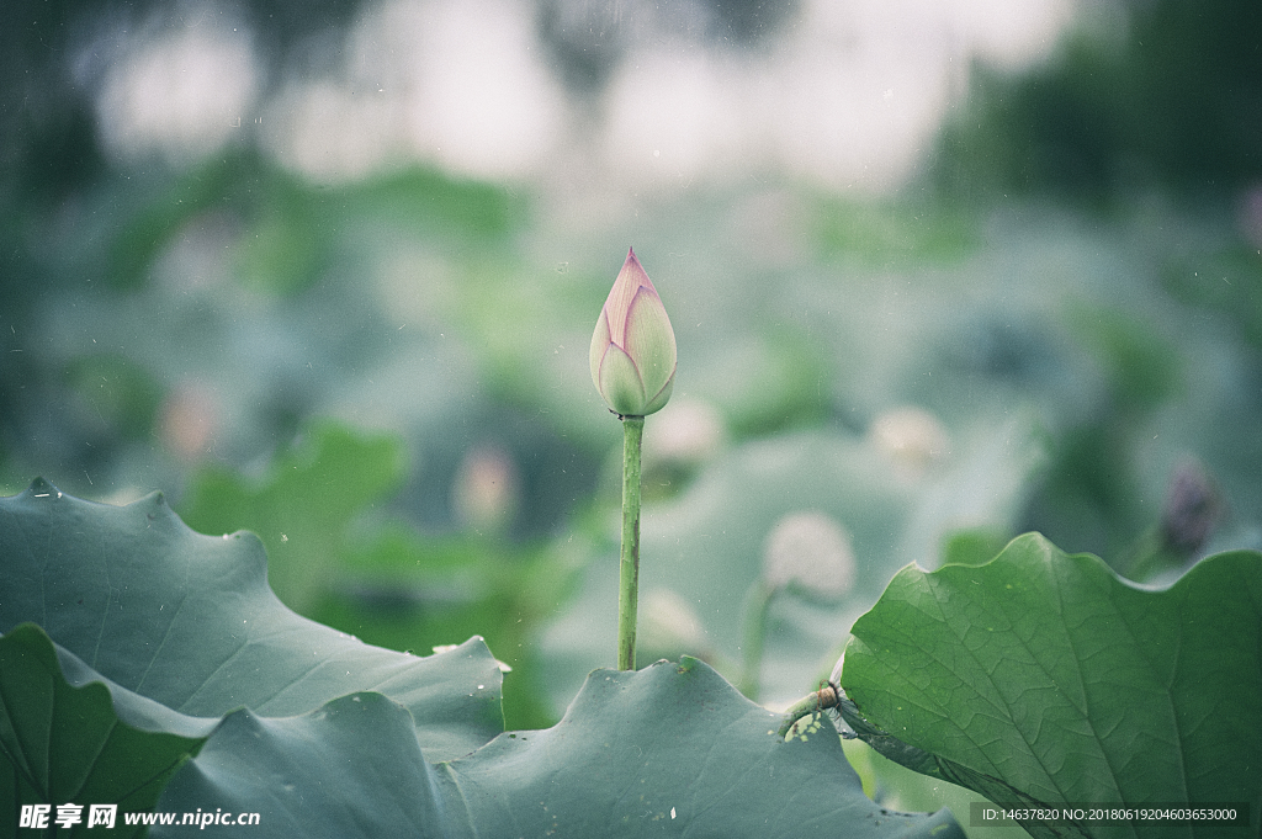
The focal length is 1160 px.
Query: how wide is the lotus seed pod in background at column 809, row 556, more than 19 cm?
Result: no
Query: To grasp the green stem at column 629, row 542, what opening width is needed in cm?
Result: roughly 0.8 cm
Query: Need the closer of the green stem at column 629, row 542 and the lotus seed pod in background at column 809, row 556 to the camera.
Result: the green stem
